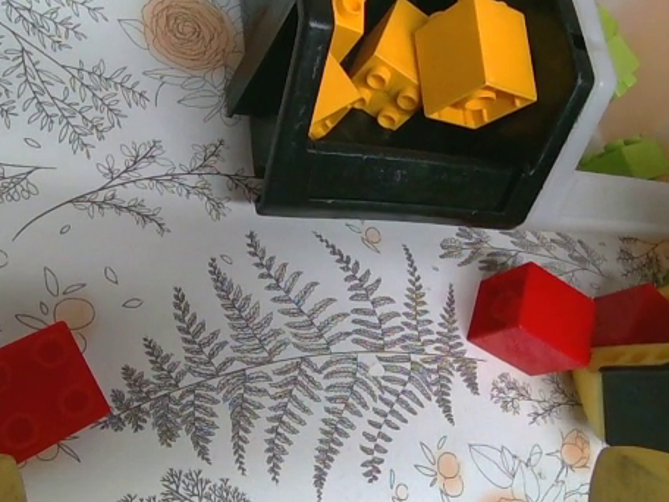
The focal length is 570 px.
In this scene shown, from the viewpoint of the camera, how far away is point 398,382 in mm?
233

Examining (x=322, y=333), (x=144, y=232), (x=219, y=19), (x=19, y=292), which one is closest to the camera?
(x=19, y=292)

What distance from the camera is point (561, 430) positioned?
265 millimetres

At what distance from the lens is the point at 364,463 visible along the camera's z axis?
0.706 feet

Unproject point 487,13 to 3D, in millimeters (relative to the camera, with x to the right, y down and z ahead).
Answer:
(58, -90, 224)

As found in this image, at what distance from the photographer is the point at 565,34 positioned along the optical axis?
22.5 centimetres

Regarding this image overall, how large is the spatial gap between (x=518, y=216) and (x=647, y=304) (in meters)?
0.067

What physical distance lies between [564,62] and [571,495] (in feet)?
0.602

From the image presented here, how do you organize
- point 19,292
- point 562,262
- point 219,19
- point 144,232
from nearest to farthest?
point 19,292 → point 144,232 → point 219,19 → point 562,262

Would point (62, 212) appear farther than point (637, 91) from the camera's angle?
No

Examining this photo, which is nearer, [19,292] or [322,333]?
[19,292]

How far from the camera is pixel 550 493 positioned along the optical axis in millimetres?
251

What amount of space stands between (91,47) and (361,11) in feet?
0.347

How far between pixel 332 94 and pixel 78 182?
99 mm

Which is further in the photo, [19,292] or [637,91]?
[637,91]

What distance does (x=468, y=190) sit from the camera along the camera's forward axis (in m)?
0.232

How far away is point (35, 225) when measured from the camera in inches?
7.36

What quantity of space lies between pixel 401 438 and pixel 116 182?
146mm

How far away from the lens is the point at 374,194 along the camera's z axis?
21.5cm

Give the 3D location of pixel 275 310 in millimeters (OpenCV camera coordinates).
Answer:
(-23, 23, 218)

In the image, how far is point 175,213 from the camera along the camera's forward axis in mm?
211

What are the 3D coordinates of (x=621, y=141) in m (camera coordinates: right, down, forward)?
(0.147, -0.056, 0.304)

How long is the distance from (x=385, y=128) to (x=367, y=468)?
15.0cm
